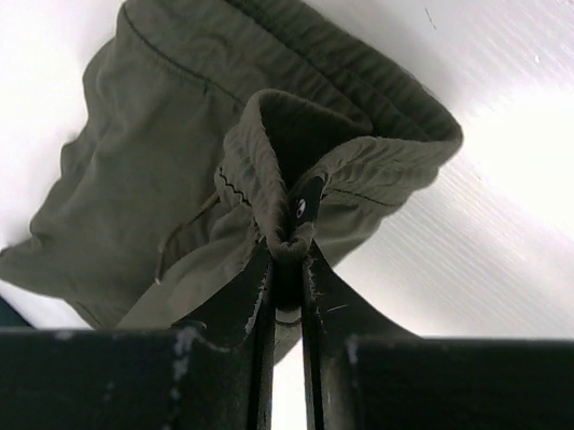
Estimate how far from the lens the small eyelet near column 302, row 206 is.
15.4 cm
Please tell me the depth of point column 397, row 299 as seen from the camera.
31.4 cm
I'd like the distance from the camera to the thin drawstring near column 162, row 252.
36.1 cm
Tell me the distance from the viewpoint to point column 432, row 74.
24.0 cm
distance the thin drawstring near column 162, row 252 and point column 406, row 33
25.5 cm
